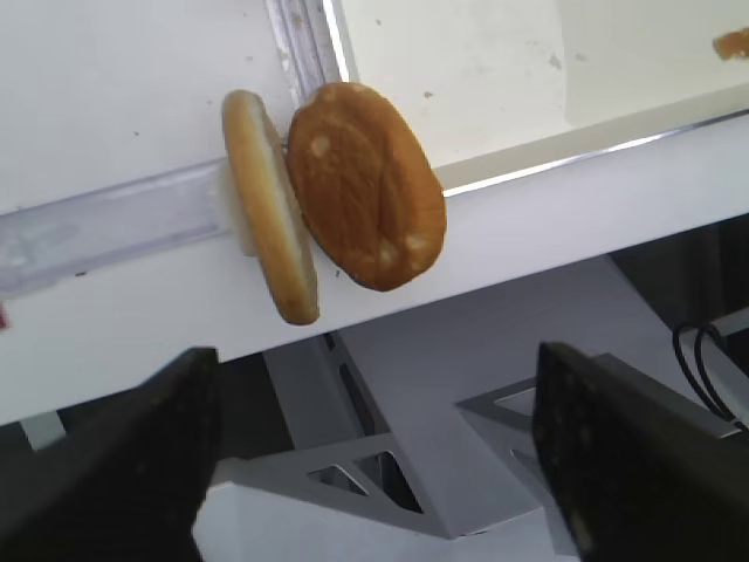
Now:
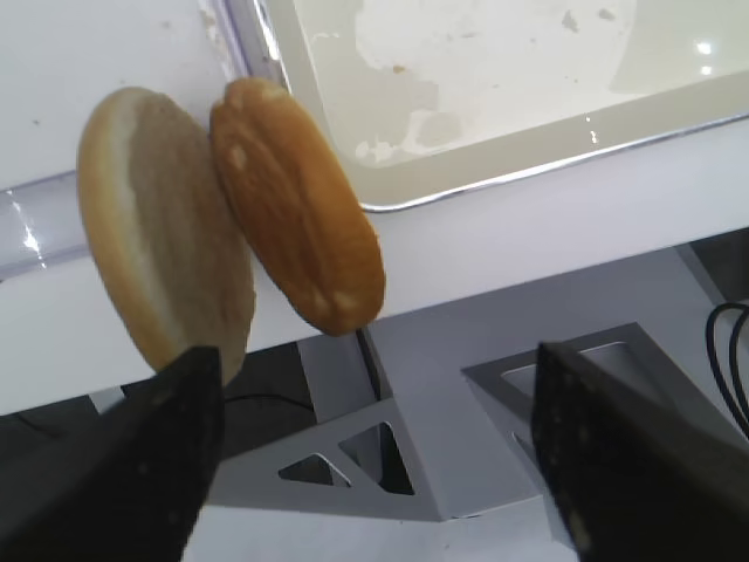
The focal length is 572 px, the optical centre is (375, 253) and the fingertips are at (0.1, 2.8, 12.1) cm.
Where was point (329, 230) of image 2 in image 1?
[408, 180]
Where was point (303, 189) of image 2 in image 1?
[388, 150]
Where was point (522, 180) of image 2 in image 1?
[526, 179]
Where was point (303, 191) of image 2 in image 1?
[388, 152]
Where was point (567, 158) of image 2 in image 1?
[563, 159]
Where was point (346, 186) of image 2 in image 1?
[420, 148]
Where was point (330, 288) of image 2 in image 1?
[402, 234]
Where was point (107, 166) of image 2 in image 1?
[250, 127]
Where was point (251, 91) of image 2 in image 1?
[342, 87]
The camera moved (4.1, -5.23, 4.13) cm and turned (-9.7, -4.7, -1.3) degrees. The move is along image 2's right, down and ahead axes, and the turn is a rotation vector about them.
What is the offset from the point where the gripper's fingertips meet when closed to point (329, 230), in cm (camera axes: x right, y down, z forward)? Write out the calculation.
In image 1: (408, 180)
Lens distortion: small
Corrected for the turn = (408, 180) rotated by (9.7, 4.7, 1.3) degrees = (461, 79)
Disparity in y = 79 - 230 = -151 px
Pixels from centre = 79 - 253 = -174 px
Depth = (focal length × move down - pixels from centre × move ahead) / disparity = (572 × (-5.23) - (-174) × 4.13) / (-151) = (-2991.56 - (-718.62)) / (-151) = -2272.94 / (-151) = 15.1 cm
Right of the camera = (x - centre x) × depth / focal length = (329 - 375) × 15.1 / 572 = -1.2 cm
Down from the camera = (y - centre y) × depth / focal length = (230 - 253) × 15.1 / 572 = -0.6 cm
Offset = (right, down, depth) - fingertips = (-1.2, -0.6, 15.1) - (0.1, 2.8, 12.1) = (-1.3, -3.4, 3.0) cm
If I closed now, would that point be between the fingertips? no
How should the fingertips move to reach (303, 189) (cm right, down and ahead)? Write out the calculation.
In image 1: (388, 150)
Lens distortion: small
Corrected for the turn = (388, 150) rotated by (9.7, 4.7, 1.3) degrees = (441, 46)
Disparity in y = 46 - 189 = -143 px
Pixels from centre = 46 - 253 = -207 px
Depth = (focal length × move down - pixels from centre × move ahead) / disparity = (572 × (-5.23) - (-207) × 4.13) / (-143) = (-2991.56 - (-854.91)) / (-143) = -2136.65 / (-143) = 14.9 cm
Right of the camera = (x - centre x) × depth / focal length = (303 - 375) × 14.9 / 572 = -1.9 cm
Down from the camera = (y - centre y) × depth / focal length = (189 - 253) × 14.9 / 572 = -1.7 cm
Offset = (right, down, depth) - fingertips = (-1.9, -1.7, 14.9) - (0.1, 2.8, 12.1) = (-2.0, -4.5, 2.8) cm
If I closed now, would that point be between the fingertips? no
